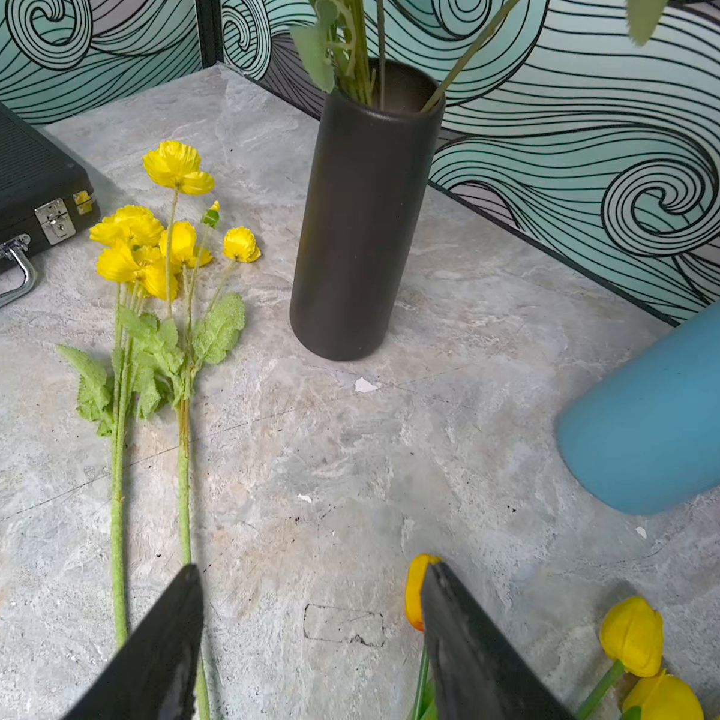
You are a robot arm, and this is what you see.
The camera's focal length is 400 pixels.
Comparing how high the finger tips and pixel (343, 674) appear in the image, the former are higher.
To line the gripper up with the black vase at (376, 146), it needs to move 0.040 m right.
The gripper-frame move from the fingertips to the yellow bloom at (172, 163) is 0.135 m left, 0.069 m up and 0.375 m forward.
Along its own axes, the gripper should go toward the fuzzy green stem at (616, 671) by 0.205 m right and 0.206 m down.
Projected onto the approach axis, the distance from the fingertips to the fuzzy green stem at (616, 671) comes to 0.091 m.
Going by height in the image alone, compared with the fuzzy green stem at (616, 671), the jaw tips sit higher.
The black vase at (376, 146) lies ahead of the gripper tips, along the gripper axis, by 0.206 m.
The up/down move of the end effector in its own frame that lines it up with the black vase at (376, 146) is 0.085 m up.
